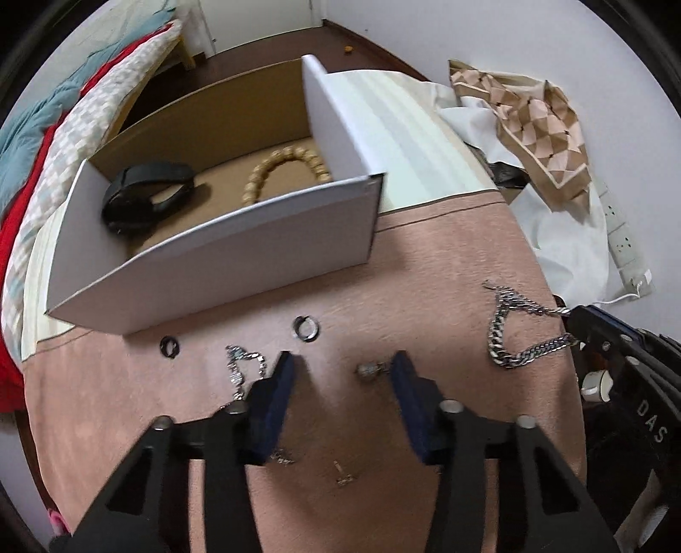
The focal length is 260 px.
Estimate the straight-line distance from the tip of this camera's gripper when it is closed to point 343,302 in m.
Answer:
0.028

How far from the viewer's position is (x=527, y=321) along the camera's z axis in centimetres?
12.7

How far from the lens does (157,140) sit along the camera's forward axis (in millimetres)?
122

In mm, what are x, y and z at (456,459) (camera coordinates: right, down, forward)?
(29, 44, 52)

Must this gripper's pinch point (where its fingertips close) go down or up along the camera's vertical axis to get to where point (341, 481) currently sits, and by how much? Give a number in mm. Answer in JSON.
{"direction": "down", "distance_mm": 62}

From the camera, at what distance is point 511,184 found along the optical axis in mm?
458

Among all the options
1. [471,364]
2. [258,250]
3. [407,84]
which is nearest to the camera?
[258,250]

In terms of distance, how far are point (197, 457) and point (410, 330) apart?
4.38 inches

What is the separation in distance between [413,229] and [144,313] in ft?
0.522

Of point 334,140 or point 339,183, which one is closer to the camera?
point 339,183

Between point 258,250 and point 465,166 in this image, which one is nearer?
point 258,250

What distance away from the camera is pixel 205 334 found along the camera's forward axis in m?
0.131

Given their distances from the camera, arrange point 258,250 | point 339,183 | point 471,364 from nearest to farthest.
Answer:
1. point 339,183
2. point 258,250
3. point 471,364

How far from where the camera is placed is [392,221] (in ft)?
0.488

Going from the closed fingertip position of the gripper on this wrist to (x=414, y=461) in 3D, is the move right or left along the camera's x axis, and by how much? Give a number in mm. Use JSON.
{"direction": "right", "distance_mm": 37}

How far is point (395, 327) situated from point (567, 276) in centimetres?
50.2

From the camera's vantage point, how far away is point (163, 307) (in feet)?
0.365

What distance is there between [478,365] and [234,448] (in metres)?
0.120

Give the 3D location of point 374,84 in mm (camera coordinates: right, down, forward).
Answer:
(32, -206, 202)

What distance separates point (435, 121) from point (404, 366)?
200 mm

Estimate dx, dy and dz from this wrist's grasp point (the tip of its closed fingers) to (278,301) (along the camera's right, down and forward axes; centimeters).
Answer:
(-3.4, -2.8, 0.5)

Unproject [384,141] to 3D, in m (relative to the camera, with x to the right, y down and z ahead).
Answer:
(0.031, -0.110, 0.171)

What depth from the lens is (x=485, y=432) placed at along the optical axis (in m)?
0.063

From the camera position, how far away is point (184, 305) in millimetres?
118

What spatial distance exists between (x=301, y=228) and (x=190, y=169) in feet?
0.376

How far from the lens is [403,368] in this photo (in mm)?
102

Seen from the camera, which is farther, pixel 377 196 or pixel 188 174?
pixel 188 174
